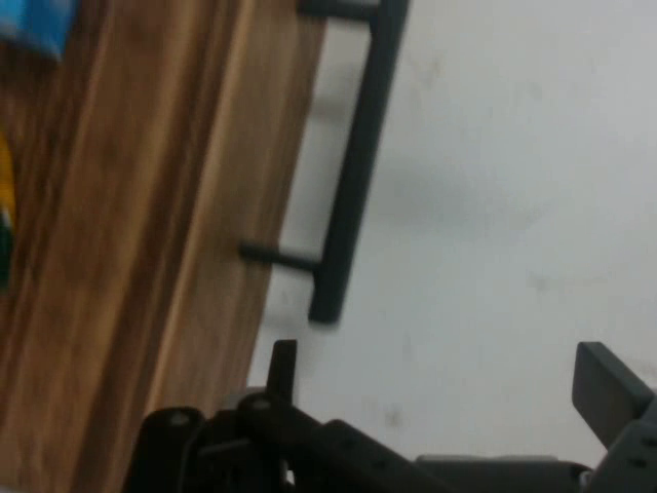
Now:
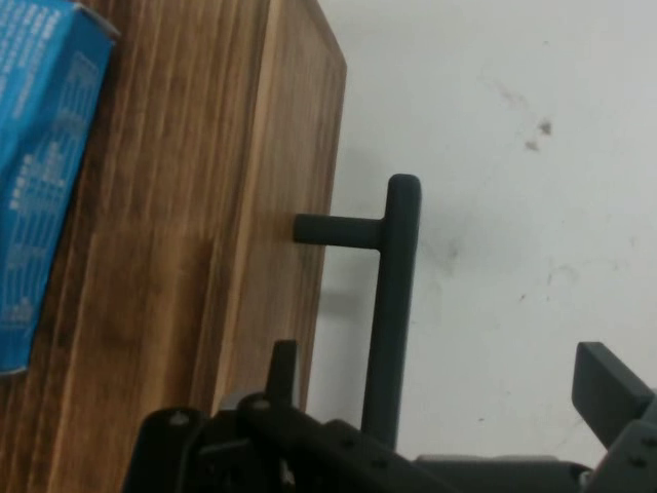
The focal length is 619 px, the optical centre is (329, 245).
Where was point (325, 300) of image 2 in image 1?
[312, 108]
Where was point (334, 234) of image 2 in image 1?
[328, 15]
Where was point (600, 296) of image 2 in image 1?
[555, 117]
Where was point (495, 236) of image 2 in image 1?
[471, 61]
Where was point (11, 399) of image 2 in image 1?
[34, 91]
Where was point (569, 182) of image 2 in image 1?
[542, 16]
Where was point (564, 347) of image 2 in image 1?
[517, 160]
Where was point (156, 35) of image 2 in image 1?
out of view
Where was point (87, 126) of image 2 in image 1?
out of view
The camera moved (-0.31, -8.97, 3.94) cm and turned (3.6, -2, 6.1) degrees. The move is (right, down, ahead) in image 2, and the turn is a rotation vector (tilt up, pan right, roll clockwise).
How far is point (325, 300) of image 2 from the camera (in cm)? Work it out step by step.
In image 1: (312, 108)
Lens distortion: small
Without the rotation = (312, 108) rotated by (-3.6, 2, -6.1) degrees = (321, 150)
Disparity in y = 150 - 300 = -150 px
Pixels from centre = 150 - 245 = -95 px
Depth = (focal length * move down - pixels from centre * move ahead) / disparity = (619 * (-8.97) - (-95) * 3.94) / (-150) = (-5552.43 - (-374.3)) / (-150) = -5178.13 / (-150) = 34.5 cm
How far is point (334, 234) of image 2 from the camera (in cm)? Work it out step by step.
In image 1: (328, 15)
Lens distortion: small
Without the rotation = (328, 15) rotated by (-3.6, 2, -6.1) degrees = (327, 58)
Disparity in y = 58 - 234 = -176 px
Pixels from centre = 58 - 245 = -187 px
Depth = (focal length * move down - pixels from centre * move ahead) / disparity = (619 * (-8.97) - (-187) * 3.94) / (-176) = (-5552.43 - (-736.78)) / (-176) = -4815.65 / (-176) = 27.4 cm
